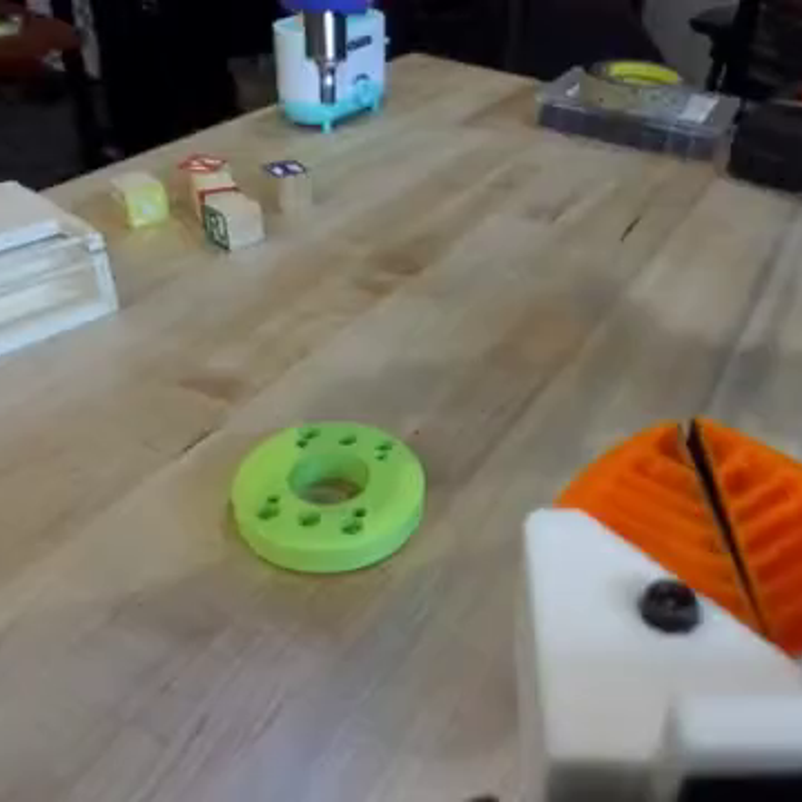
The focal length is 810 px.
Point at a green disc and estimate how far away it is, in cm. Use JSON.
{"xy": [328, 486], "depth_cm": 39.8}
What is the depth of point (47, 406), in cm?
43.5
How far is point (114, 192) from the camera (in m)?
0.59
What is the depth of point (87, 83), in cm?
246.5
